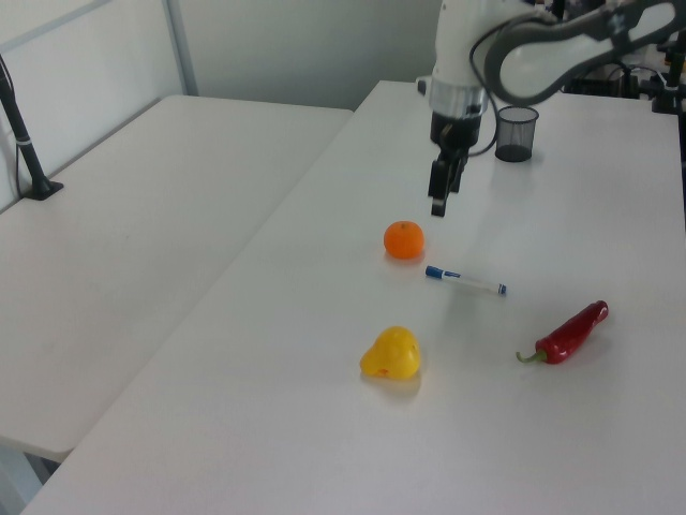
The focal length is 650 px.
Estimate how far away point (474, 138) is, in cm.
98.7
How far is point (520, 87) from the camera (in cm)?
81.7
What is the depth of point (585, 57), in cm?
79.4
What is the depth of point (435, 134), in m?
0.99
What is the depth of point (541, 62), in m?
0.80
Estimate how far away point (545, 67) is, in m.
0.80
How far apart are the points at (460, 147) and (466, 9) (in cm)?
20.1
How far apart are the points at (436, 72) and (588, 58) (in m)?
0.22
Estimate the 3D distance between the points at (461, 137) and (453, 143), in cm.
1.4
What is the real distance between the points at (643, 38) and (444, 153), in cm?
31.5
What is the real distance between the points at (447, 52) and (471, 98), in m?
0.07
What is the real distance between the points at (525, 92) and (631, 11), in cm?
14.6
